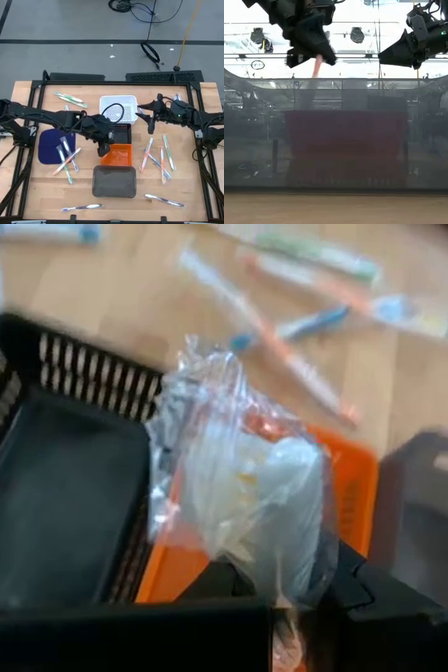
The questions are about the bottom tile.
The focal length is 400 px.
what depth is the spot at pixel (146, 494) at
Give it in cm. 24.9 centimetres
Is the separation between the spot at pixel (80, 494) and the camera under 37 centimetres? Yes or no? yes
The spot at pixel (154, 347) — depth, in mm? 285 millimetres
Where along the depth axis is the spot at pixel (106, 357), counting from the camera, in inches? 8.6 inches
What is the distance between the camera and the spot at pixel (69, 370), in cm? 23.2 centimetres
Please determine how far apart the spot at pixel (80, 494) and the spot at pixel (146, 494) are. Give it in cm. 3.8 centimetres
